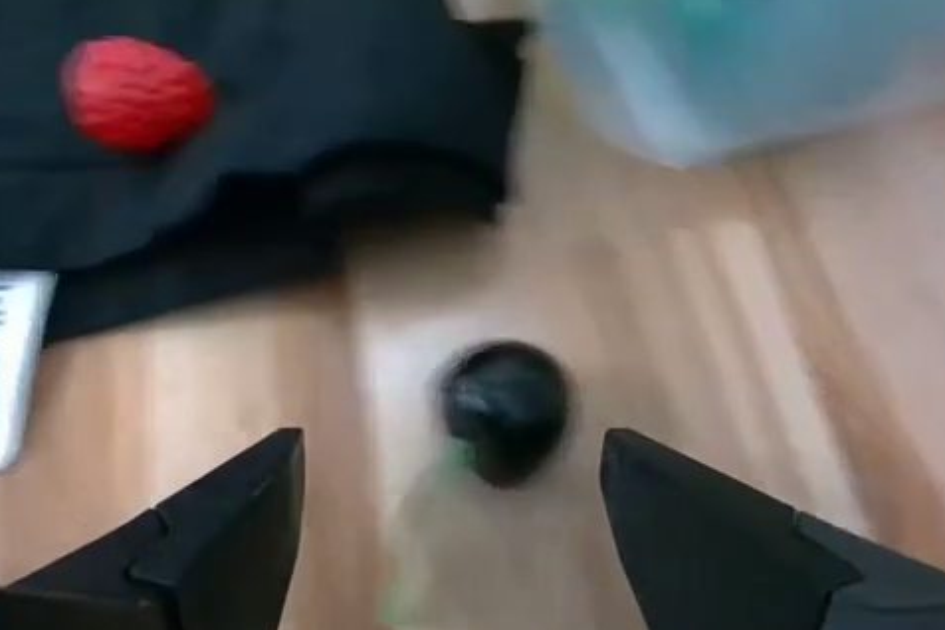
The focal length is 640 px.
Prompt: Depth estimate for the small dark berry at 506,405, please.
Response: Approximately 11 cm.

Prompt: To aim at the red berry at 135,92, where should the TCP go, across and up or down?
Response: Jog 7 cm to the left and 6 cm up.

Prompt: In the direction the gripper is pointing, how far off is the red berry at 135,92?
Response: Close to 5 cm.

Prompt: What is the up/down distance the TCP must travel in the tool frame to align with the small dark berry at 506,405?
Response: Move 1 cm up.

